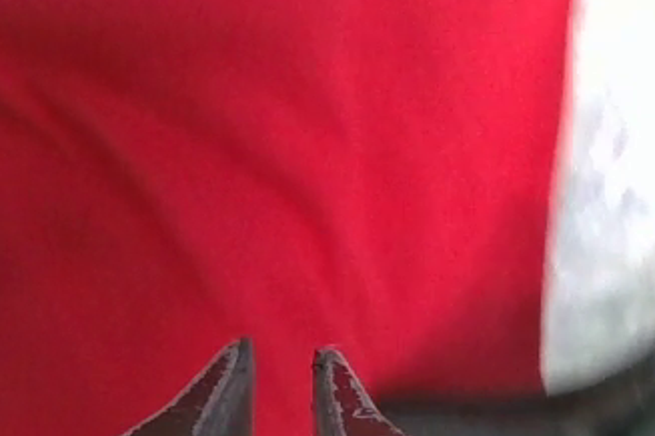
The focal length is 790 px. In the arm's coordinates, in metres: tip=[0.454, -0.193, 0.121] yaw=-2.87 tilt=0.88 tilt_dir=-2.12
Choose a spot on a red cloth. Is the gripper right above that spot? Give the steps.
Red cloth: pixel (153, 115)
Spot straight below the gripper: (63, 249)
Gap right in the picture ≈ 0.028 m
Gap up in the picture ≈ 0.035 m
Picture right, in the arm's axes = (cos(yaw), sin(yaw)) = (cos(-2.87), sin(-2.87)) = (-0.963, -0.268)
Picture up, in the arm's axes = (-sin(yaw), cos(yaw)) = (0.268, -0.963)
Move = gap right × picture right + gap up × picture up = 0.028 × (-0.963, -0.268) + 0.035 × (0.268, -0.963) = (-0.018, -0.041) m
Target = tip + move = (0.454, -0.193) + (-0.018, -0.041) = (0.436, -0.234) m
Length of the move = √((-0.018)² + (-0.041)²) = 0.045 m
Lined up (within 0.02 m)? 0.045 ≥ 0.02, so no
